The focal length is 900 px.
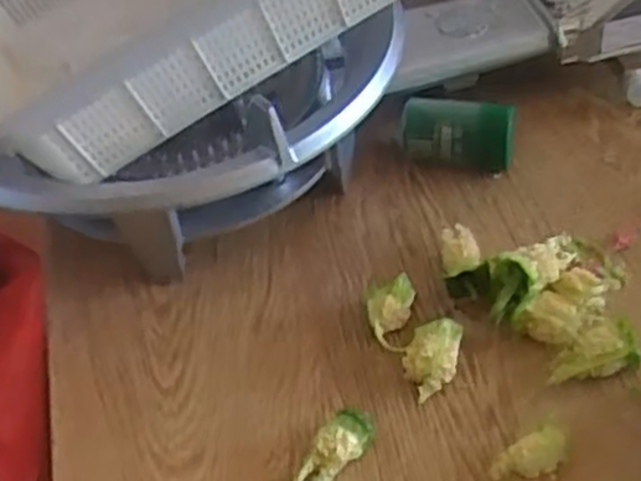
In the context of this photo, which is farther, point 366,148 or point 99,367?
point 366,148

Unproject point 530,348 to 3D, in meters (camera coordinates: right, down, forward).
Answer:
(0.131, 0.068, 0.549)

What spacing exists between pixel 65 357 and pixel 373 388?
0.676ft

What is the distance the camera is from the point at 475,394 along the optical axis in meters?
0.54

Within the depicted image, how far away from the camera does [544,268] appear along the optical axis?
0.55 meters

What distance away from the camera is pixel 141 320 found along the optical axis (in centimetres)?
61.6

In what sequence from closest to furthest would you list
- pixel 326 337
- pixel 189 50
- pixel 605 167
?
pixel 189 50, pixel 326 337, pixel 605 167

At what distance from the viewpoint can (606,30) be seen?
0.68 m

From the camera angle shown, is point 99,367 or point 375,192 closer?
point 99,367

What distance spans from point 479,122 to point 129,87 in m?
0.26

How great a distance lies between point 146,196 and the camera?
1.717 ft

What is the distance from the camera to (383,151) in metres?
0.71

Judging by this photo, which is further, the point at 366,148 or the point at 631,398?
the point at 366,148

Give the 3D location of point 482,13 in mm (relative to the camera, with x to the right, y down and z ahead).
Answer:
(130, -183, 709)

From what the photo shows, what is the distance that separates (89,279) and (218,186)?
0.530ft

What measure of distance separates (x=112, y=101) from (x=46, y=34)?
0.641ft

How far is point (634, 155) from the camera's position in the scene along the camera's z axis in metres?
0.66

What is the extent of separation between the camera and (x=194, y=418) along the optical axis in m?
0.55

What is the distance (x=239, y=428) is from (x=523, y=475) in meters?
0.17

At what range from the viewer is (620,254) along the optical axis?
0.60m

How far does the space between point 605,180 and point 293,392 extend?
0.929ft

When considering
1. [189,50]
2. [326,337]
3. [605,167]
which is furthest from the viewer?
[605,167]

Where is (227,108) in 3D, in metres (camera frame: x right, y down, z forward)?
(-0.061, -0.088, 0.603)
